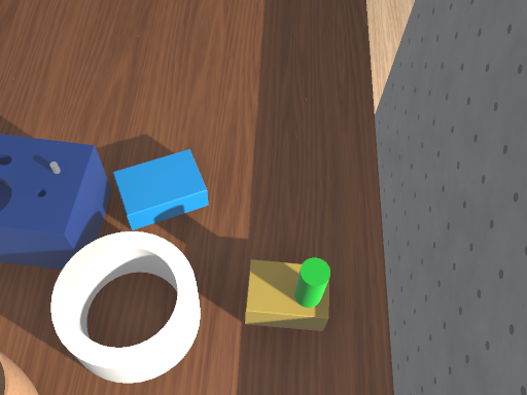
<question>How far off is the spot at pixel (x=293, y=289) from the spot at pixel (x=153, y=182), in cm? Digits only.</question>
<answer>15.3</answer>
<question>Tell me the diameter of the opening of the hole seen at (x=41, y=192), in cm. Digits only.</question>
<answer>0.7</answer>
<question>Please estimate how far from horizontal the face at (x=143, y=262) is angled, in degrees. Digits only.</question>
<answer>90</answer>
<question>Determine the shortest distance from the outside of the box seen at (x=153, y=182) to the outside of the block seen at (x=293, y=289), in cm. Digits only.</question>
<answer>7.7</answer>
